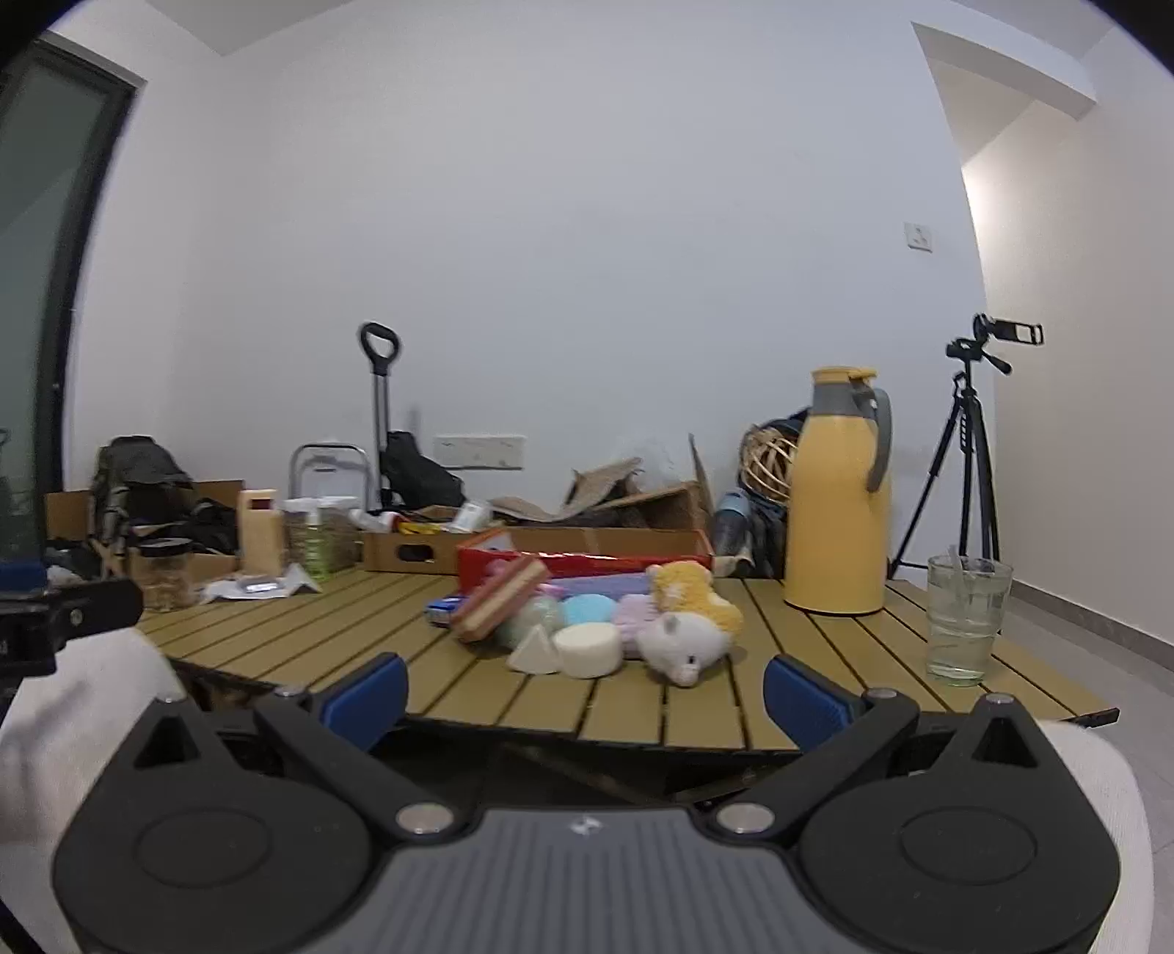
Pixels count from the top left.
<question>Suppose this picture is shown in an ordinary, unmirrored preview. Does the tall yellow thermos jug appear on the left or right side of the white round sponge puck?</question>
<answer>right</answer>
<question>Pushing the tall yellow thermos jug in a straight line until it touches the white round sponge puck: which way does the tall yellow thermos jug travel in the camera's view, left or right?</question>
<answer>left</answer>
